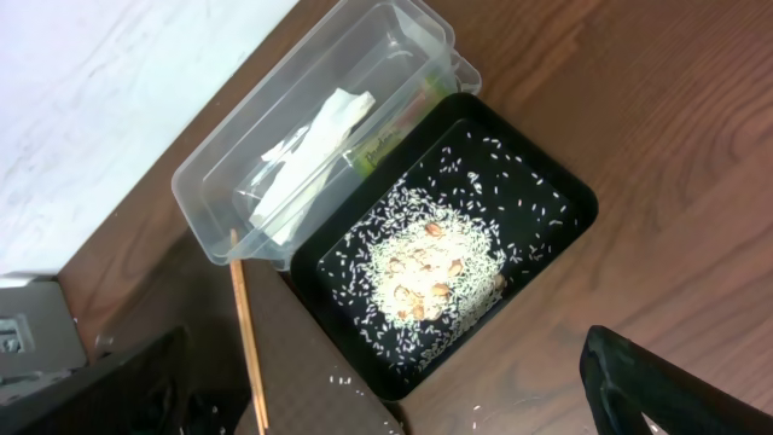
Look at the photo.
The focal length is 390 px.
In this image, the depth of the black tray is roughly 38 centimetres.
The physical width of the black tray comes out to 19 centimetres.
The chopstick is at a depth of 49 centimetres.
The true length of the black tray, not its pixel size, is 29 centimetres.
